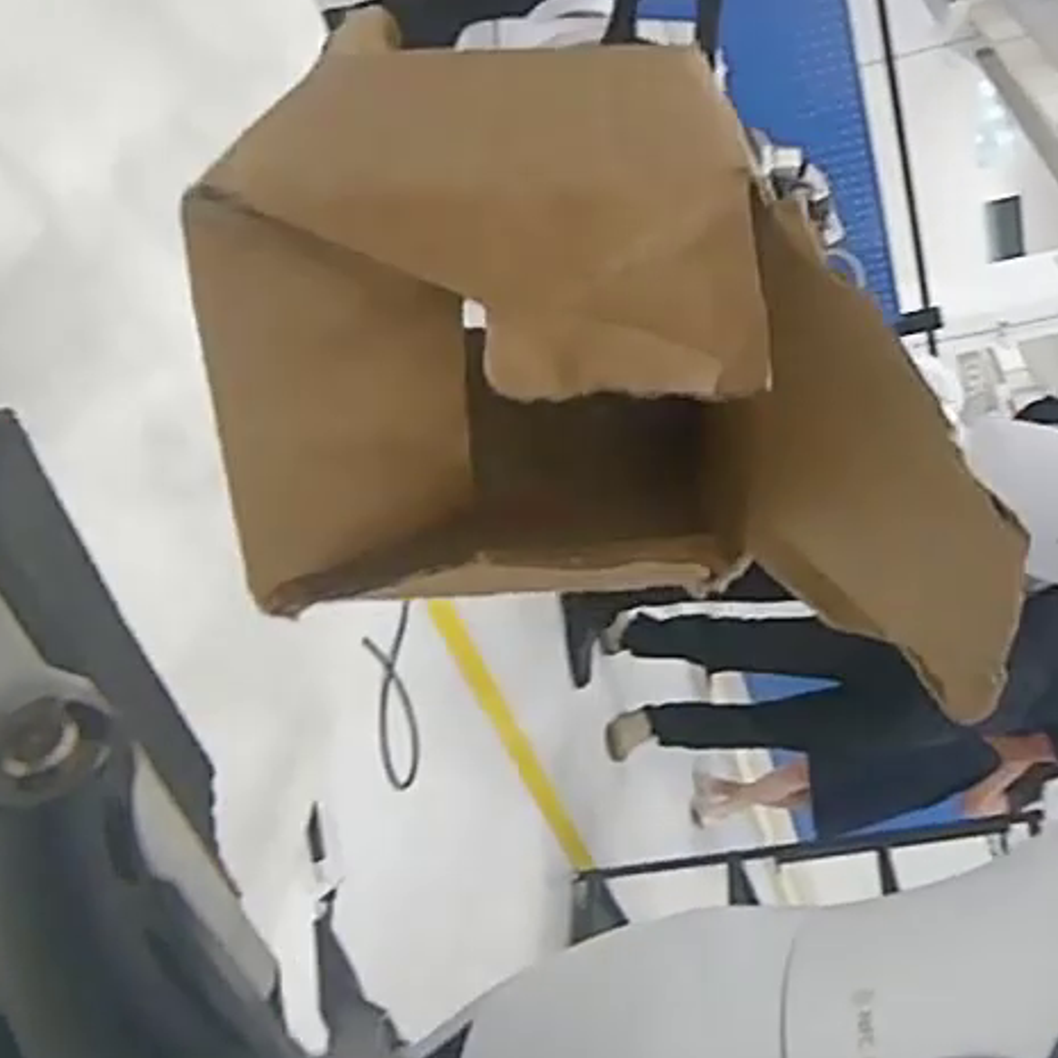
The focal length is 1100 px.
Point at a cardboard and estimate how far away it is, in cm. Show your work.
Location: (399, 164)
Endpoints: (195, 289), (933, 401)
Apparent size = √((933 - 195)² + (401 - 289)²) = 746 px
Real size ≈ 10.6 cm
Distance from the camera = focal length × real size / apparent size = 1100 × 10.6 / 746 = 15.6 cm
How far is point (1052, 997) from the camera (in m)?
0.445
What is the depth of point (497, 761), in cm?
224.3
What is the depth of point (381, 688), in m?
1.838
